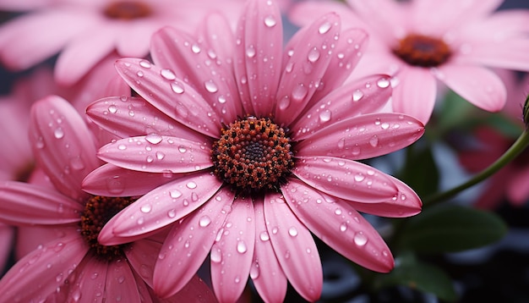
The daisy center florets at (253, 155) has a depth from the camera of 17 centimetres.
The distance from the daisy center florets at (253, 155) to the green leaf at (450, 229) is 6 centimetres.
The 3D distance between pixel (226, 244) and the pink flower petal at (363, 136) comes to 3 centimetres.
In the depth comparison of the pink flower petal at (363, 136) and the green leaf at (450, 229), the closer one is the pink flower petal.
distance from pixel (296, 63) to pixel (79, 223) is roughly 5 centimetres
